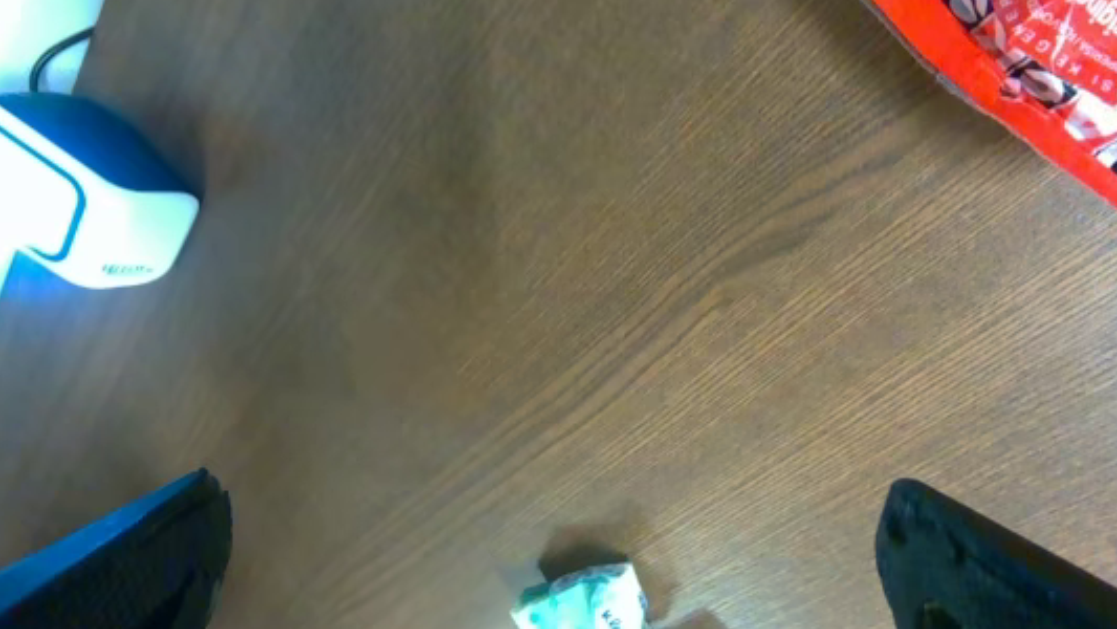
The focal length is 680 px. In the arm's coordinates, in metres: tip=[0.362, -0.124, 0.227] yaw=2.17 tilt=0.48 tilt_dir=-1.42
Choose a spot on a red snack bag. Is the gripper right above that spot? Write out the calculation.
Red snack bag: at (1067, 22)
Where the gripper would land: (778, 233)
Error right in the image ≈ 0.086 m
Error up in the image ≈ 0.081 m
Image right, in the arm's axes = (cos(yaw), sin(yaw)) = (cos(2.17), sin(2.17)) = (-0.564, 0.826)
Image up, in the arm's axes = (-sin(yaw), cos(yaw)) = (-0.826, -0.564)
Move = error right · image right + error up · image up = 0.086 · (-0.564, 0.826) + 0.081 · (-0.826, -0.564) = (-0.115, 0.025) m
New position = tip + move = (0.362, -0.124) + (-0.115, 0.025) = (0.247, -0.099) m
Distance to move = √((-0.115)² + 0.025²) = 0.118 m
Lined up (within 0.02 m)? 0.118 ≥ 0.02, so no
